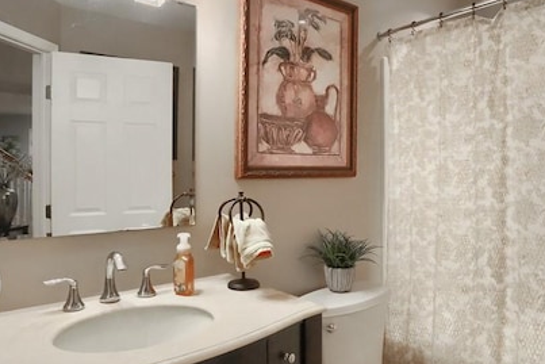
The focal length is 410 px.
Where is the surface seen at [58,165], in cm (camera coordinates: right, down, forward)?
(-64, -5, 129)

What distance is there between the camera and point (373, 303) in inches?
66.5

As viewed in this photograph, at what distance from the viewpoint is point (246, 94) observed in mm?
1649

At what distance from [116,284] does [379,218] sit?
1.35 metres

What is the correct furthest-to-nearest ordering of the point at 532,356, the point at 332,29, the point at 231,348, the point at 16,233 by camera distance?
the point at 332,29 > the point at 532,356 > the point at 16,233 > the point at 231,348

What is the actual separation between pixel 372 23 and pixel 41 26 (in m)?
1.53

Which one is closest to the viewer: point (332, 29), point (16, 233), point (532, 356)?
point (16, 233)

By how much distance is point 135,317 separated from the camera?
1273 mm

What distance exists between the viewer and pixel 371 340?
5.58 feet

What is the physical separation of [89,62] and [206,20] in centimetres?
45

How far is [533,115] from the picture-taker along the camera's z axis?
1572 mm

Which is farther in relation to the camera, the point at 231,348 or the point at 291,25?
the point at 291,25

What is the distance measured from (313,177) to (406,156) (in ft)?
1.70

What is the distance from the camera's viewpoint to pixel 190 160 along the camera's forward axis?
1520 mm

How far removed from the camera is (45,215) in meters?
1.27

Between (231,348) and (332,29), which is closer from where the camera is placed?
(231,348)

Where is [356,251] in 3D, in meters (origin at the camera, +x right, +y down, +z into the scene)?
(0.37, 0.30, 1.80)

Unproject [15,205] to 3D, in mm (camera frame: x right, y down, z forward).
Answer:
(-723, 63, 1227)

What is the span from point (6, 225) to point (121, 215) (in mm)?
307

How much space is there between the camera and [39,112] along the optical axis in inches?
49.3

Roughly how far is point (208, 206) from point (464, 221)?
112 cm

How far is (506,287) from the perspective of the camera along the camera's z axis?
5.50 feet

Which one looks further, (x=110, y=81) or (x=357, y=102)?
(x=357, y=102)
